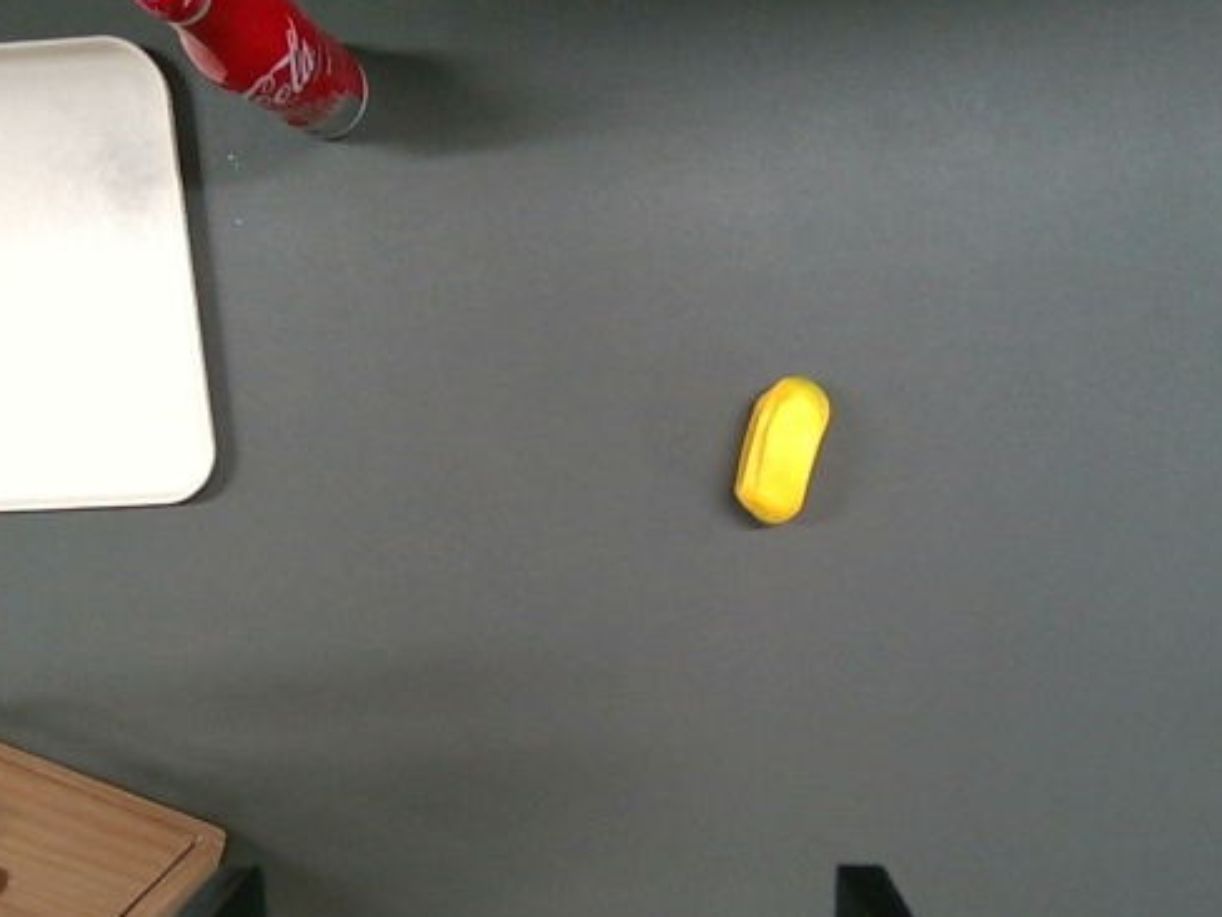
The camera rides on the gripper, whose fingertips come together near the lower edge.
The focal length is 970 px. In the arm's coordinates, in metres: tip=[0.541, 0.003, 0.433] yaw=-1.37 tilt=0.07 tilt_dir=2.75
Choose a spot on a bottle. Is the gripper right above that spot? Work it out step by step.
Bottle: pixel (249, 41)
Spot straight below the gripper: (613, 509)
Gap right in the image ≈ -0.148 m
Gap up in the image ≈ 0.226 m
Image right, in the arm's axes = (cos(yaw), sin(yaw)) = (cos(-1.37), sin(-1.37)) = (0.199, -0.980)
Image up, in the arm's axes = (-sin(yaw), cos(yaw)) = (0.980, 0.199)
Move = gap right × image right + gap up × image up = -0.148 × (0.199, -0.980) + 0.226 × (0.980, 0.199) = (0.192, 0.190) m
Target = tip + move = (0.541, 0.003) + (0.192, 0.190) = (0.733, 0.193) m
Length of the move = √(0.192² + 0.190²) = 0.270 m
Lined up (within 0.02 m)? 0.270 ≥ 0.02, so no
